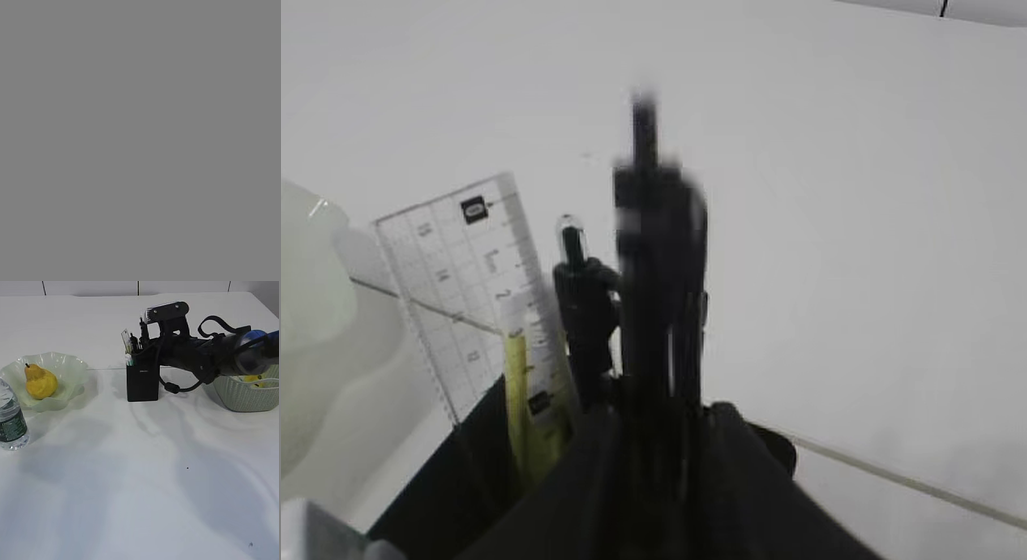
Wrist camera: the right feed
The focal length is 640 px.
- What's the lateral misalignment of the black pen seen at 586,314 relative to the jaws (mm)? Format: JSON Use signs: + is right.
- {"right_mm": -15}
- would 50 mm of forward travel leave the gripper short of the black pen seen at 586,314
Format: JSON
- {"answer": false}
